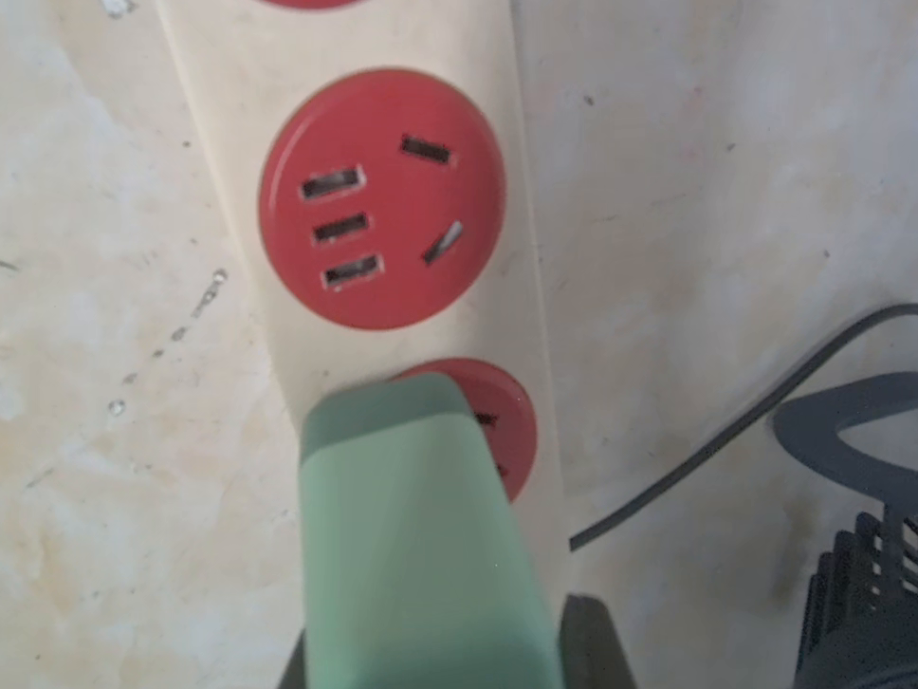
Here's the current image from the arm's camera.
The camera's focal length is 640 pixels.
### For the fingers to point straight at the green adapter, how much horizontal and vertical travel is needed?
right by 2 mm and up by 29 mm

### Estimate how far from the lens the green adapter is.
70 mm

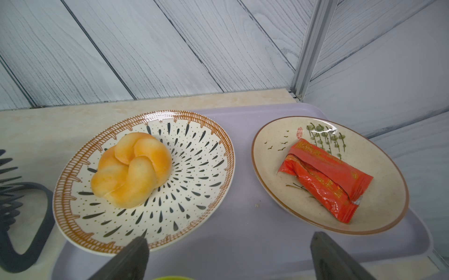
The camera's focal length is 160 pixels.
### Estimate how far from the lens the patterned plate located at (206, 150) is.
226 mm

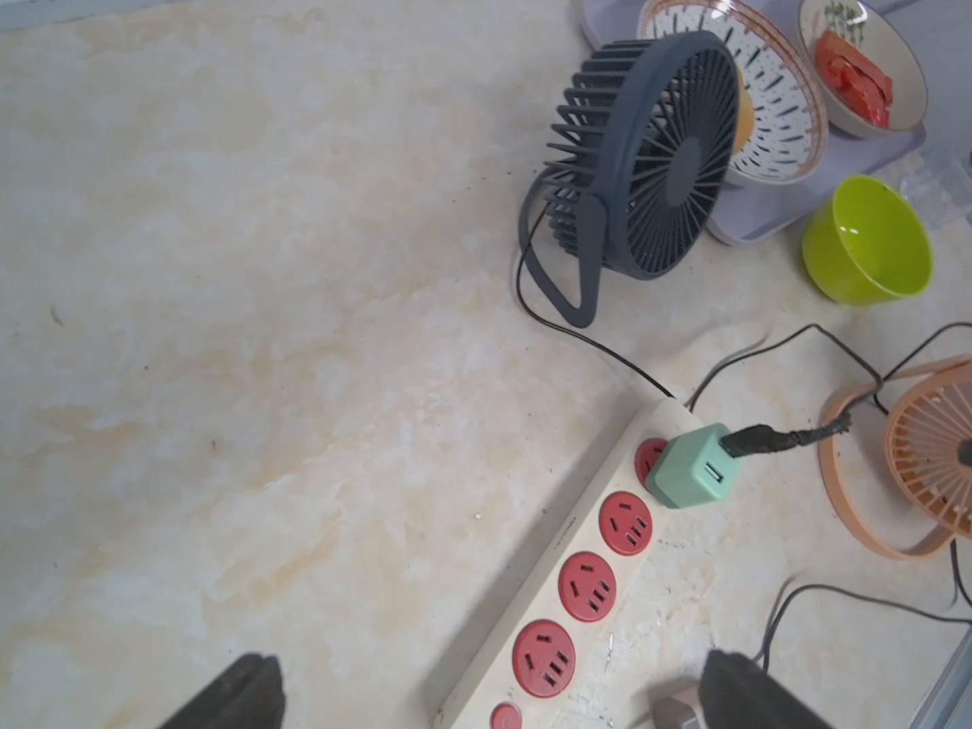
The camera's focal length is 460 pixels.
### Estimate how far from the lens the dark blue-grey desk fan is.
260 mm

